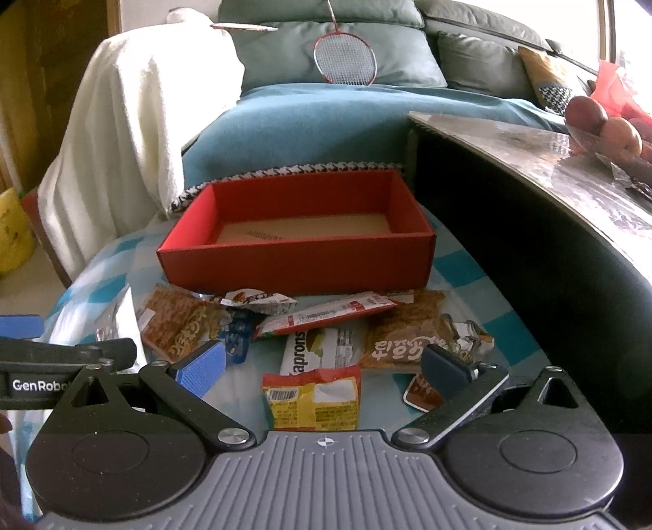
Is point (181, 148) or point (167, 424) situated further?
point (181, 148)

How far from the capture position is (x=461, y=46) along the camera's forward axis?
87.8 centimetres

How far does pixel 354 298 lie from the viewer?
283 millimetres

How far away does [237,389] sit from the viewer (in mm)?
235

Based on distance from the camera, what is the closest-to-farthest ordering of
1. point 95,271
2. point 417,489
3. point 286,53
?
point 417,489 < point 95,271 < point 286,53

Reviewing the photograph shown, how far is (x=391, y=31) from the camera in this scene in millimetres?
815

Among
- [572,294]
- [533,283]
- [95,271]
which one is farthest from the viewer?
[95,271]

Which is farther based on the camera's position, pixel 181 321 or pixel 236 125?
pixel 236 125

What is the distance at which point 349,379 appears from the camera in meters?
0.214

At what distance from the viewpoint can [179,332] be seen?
0.853 ft

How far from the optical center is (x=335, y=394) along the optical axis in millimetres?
205

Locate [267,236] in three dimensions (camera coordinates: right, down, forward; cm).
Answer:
(-8.0, -5.4, 41.2)

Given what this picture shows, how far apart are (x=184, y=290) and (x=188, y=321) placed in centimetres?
4.3

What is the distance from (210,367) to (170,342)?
181 millimetres

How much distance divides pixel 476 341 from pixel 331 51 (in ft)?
3.067

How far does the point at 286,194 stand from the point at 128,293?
0.257 meters

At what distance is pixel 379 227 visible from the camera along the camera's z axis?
413 millimetres

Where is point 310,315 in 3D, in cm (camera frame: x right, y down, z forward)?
(-1.3, 3.3, 25.5)

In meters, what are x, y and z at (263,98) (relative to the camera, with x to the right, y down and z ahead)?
(-0.145, -0.416, 0.615)

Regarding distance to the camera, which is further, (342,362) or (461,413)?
(342,362)

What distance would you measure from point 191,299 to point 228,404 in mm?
118

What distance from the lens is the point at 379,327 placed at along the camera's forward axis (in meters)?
0.258

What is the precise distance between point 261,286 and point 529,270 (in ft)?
0.886
